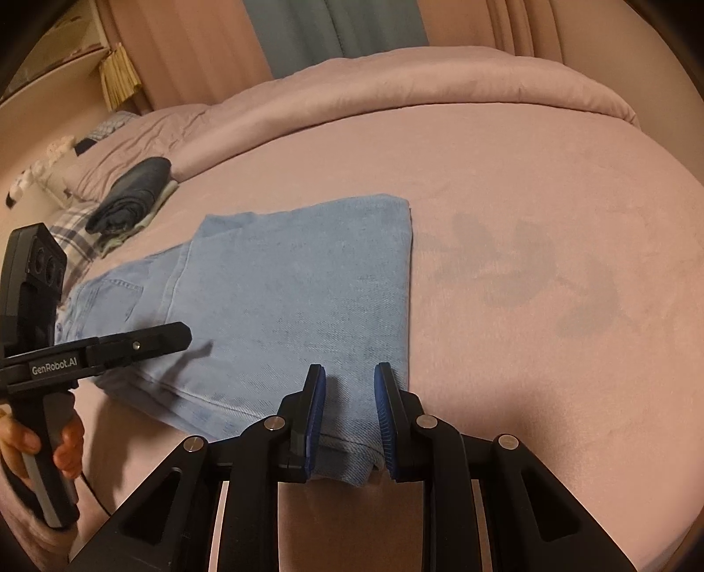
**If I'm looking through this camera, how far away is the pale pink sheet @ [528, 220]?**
161 millimeters

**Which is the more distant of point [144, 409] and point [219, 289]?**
Point [219, 289]

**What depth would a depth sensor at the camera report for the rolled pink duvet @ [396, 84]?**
393 millimeters

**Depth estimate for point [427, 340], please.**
131 millimeters

